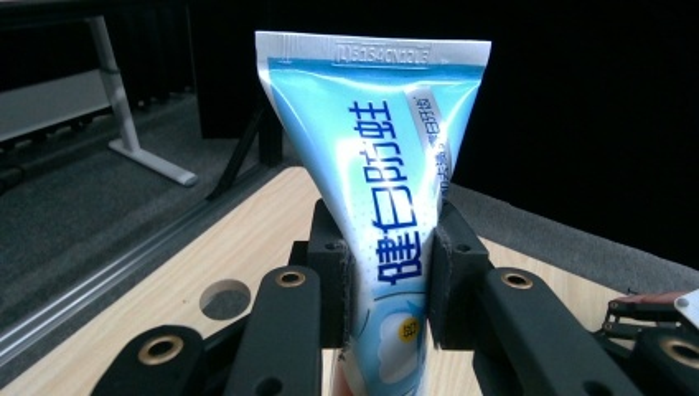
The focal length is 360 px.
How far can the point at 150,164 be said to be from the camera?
155.6 centimetres

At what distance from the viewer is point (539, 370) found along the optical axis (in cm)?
5.1

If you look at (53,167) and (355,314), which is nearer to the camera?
(355,314)

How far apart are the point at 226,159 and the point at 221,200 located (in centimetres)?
38.1

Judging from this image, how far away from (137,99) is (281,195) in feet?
6.33

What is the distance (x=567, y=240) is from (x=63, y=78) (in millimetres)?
2127

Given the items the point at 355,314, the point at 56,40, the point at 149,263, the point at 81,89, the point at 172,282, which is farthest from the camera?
the point at 81,89

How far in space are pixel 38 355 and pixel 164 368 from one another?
1.17 metres

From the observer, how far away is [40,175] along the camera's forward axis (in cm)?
146.0

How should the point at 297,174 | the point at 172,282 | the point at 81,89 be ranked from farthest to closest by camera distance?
the point at 81,89 → the point at 297,174 → the point at 172,282

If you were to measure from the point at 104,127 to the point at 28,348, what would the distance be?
1242mm

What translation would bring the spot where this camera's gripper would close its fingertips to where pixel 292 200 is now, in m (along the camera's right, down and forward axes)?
(-0.088, -0.002, 0.389)

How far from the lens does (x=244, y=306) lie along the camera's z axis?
37.5 centimetres

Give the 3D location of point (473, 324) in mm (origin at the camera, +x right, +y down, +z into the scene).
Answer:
(28, 28, 78)

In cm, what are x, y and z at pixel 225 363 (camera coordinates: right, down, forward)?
(-2.3, 3.1, 6.6)

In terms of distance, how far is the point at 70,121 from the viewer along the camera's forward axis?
173.9cm

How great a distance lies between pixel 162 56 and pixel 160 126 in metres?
0.45

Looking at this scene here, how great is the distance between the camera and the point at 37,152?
1575 mm

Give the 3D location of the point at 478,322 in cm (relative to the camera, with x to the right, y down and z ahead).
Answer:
(2.8, 2.7, 7.6)

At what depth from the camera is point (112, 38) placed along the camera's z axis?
1.75 meters

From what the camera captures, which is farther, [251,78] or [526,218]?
[526,218]

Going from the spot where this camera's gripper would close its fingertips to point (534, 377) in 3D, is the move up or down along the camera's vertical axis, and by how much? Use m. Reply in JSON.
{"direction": "down", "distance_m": 0.020}

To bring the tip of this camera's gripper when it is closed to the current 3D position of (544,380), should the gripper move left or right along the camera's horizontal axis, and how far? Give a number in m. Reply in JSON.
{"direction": "right", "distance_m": 0.017}

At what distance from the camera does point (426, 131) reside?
0.09 meters

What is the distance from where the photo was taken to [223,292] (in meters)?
0.39

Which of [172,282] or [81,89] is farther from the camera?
[81,89]

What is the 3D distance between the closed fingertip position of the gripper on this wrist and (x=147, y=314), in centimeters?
32.5
